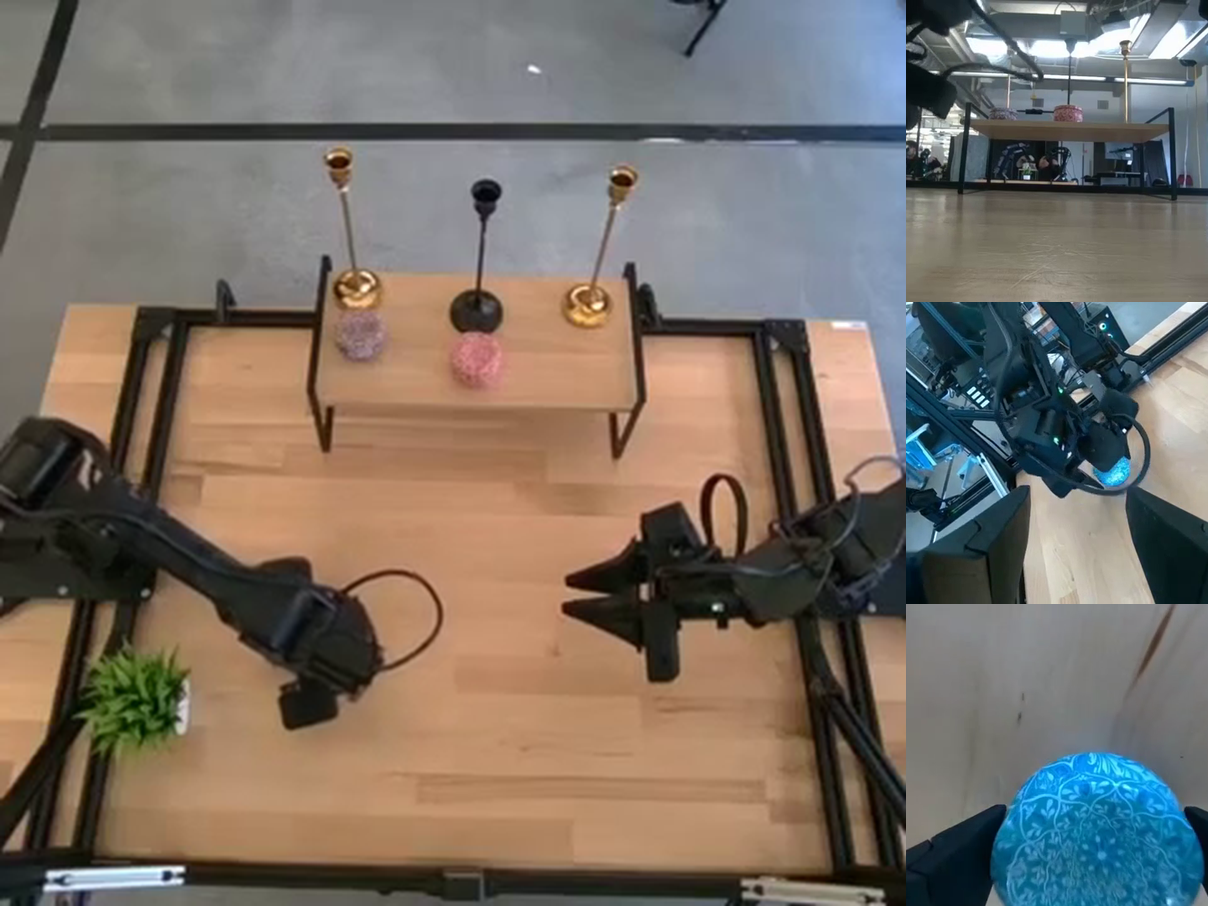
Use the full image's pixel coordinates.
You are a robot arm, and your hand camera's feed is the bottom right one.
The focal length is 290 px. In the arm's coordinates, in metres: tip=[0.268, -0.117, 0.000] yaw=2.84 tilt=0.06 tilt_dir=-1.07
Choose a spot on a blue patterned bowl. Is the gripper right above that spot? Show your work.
Blue patterned bowl: at (1096, 838)
Going straight down, the gripper lands at: (1093, 818)
Offset right in the image ≈ 0.000 m
Offset up in the image ≈ 0.009 m, ignoring height (the point only appears below the landing spot because of the viewpoint)
Image right, in the arm's axes = (cos(yaw), sin(yaw)) = (cos(2.84), sin(2.84)) = (-0.955, 0.297)
Image up, in the arm's axes = (-sin(yaw), cos(yaw)) = (-0.297, -0.955)
Move = offset right · image right + offset up · image up = 0.000 · (-0.955, 0.297) + 0.009 · (-0.297, -0.955) = (-0.003, -0.009) m
Target = tip + move = (0.268, -0.117) + (-0.003, -0.009) = (0.265, -0.126) m
Length of the move = √((-0.003)² + (-0.009)²) = 0.009 m
Lined up (within 0.02 m)? 0.009 < 0.02, so yes
